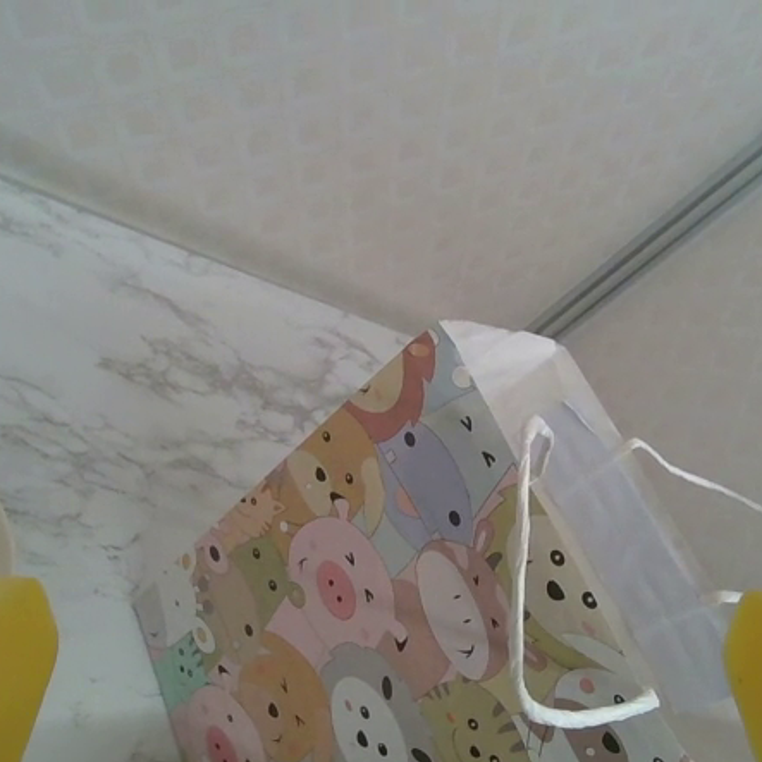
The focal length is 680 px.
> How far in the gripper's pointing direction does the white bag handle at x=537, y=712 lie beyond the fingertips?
Roughly 70 mm
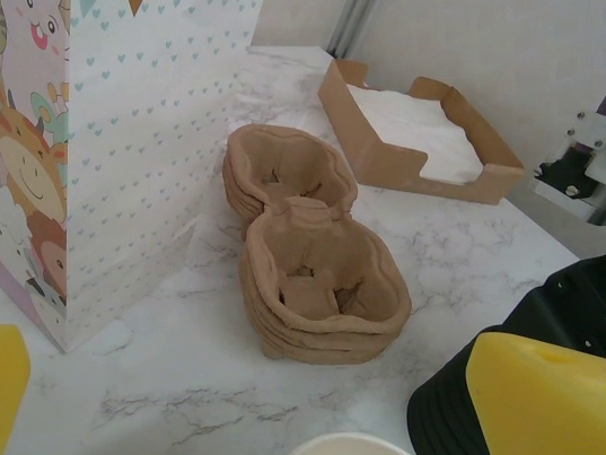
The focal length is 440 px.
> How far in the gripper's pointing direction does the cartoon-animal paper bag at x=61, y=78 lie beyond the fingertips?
Roughly 87 mm
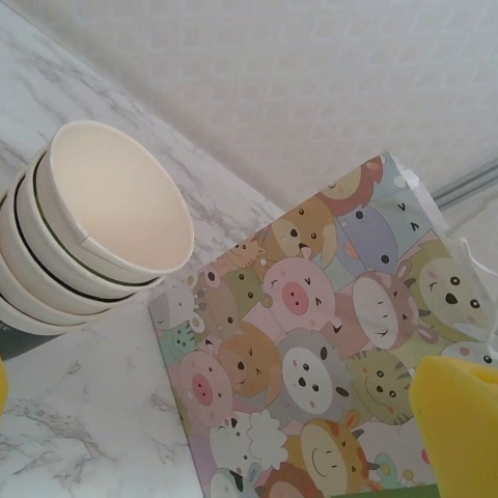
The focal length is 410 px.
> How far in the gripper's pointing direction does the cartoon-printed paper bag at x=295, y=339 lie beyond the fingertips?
Roughly 176 mm
